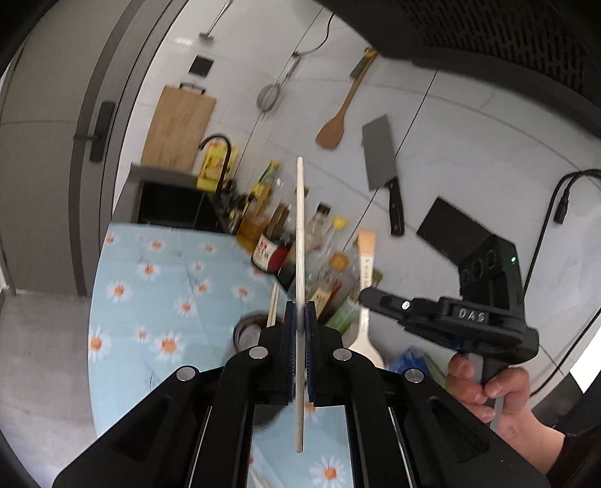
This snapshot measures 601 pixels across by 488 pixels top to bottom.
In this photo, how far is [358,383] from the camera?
64mm

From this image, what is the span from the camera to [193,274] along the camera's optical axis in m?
0.51

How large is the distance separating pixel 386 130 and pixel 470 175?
22.2 centimetres

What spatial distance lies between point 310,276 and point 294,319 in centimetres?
44.0

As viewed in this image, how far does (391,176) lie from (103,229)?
4.214ft

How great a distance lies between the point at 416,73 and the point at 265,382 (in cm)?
66.0

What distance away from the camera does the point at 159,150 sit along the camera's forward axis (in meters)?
0.81

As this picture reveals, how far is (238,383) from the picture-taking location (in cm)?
6.3

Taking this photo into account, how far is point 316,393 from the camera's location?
0.214ft

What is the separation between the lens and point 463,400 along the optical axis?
13.7cm

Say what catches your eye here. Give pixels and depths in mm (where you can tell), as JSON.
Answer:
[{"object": "cleaver", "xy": [381, 161], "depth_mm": 475}, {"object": "black tap", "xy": [227, 157], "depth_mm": 892}, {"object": "pale chopstick", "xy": [299, 233]}, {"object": "daisy tablecloth", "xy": [150, 285], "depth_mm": 409}]

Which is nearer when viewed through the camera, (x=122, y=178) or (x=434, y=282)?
(x=434, y=282)

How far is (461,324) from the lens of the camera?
0.435 ft

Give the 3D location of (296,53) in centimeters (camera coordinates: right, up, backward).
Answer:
(-2.5, 89.9, -77.0)

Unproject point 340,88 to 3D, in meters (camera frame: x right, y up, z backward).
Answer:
(0.121, 0.513, -0.593)

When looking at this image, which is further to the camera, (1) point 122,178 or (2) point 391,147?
(1) point 122,178

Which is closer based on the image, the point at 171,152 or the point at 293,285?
the point at 293,285

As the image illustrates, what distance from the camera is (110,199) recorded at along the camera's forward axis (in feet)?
2.67
